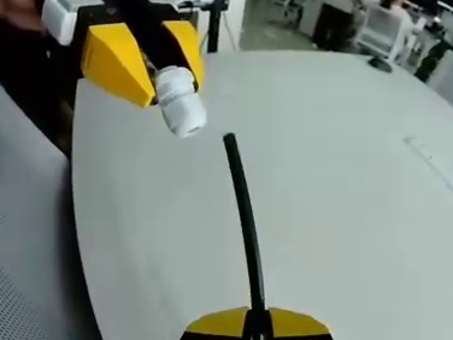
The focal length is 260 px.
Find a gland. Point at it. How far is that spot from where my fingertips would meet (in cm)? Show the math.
Where the fingertips would meet: at (255, 301), depth ≈ 12.5 cm
Gland: at (180, 103), depth ≈ 10.6 cm
Ahead = object depth − fingertip depth = 10.6 − 12.5 = -1.9 cm
Right of the fingertips ≈ -3.4 cm
Down from the fingertips ≈ -9.8 cm
Straight-line distance = √(ahead² + right² + down²) = √((-1.9)² + (-3.4)² + (-9.8)²) = 10.5 cm
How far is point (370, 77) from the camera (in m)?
0.676
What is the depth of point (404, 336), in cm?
19.3
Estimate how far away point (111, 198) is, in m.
0.263
